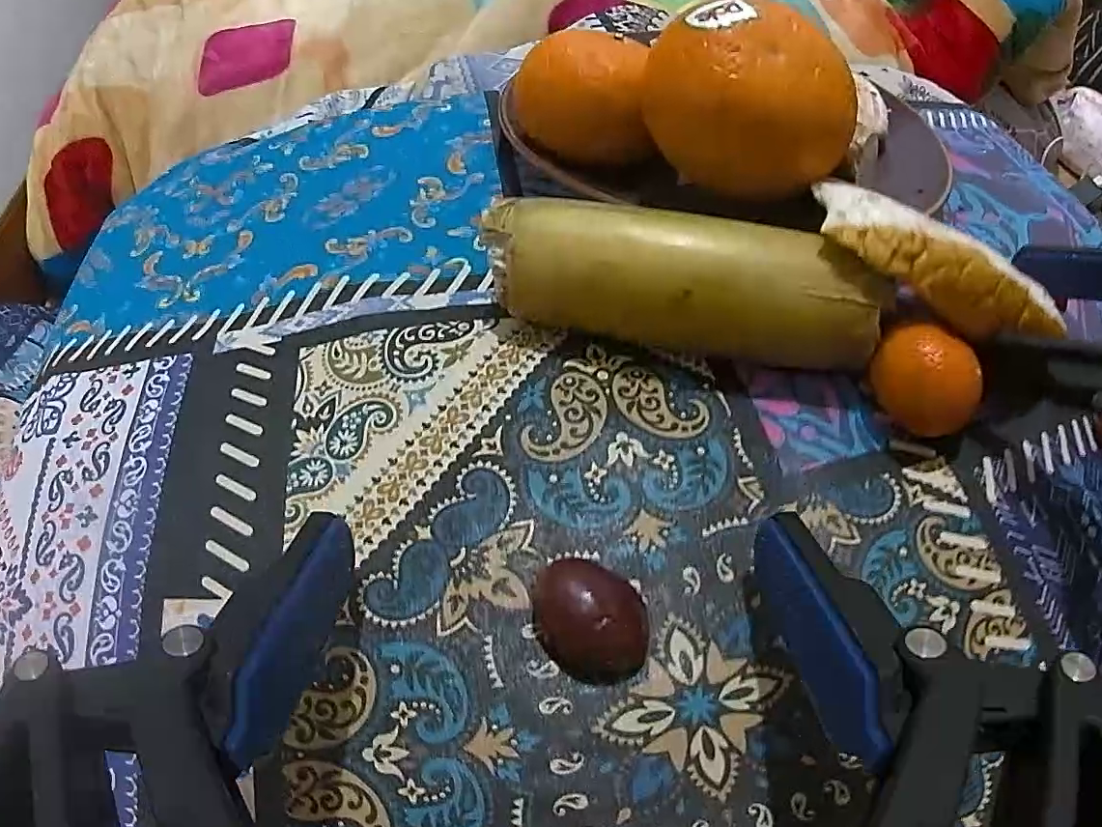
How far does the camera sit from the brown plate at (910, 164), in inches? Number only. 8.4
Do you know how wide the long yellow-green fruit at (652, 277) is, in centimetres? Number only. 3.6
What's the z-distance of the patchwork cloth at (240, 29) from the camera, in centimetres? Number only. 42.9
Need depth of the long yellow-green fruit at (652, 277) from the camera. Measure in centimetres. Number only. 14.7
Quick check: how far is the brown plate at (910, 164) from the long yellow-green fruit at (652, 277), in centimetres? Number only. 15.8
